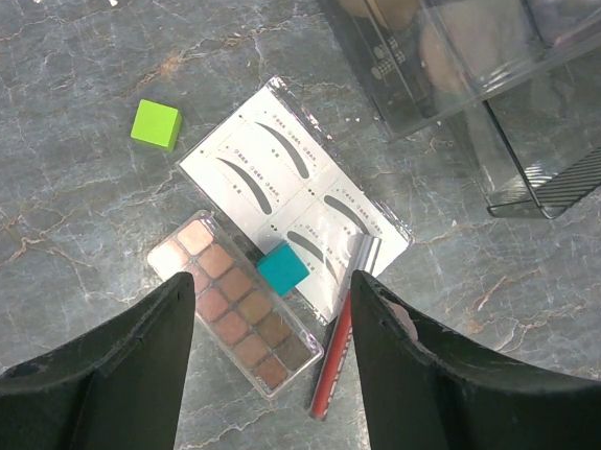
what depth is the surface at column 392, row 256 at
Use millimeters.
About 327 millimeters.
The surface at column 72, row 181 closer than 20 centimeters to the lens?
No
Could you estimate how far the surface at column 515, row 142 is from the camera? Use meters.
The surface at column 515, row 142 sits about 0.344 meters away.
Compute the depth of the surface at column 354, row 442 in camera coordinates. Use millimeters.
Roughly 324 millimeters from the viewpoint.
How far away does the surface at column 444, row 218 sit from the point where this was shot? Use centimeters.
33.4 centimeters, roughly.
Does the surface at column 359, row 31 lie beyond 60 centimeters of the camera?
No
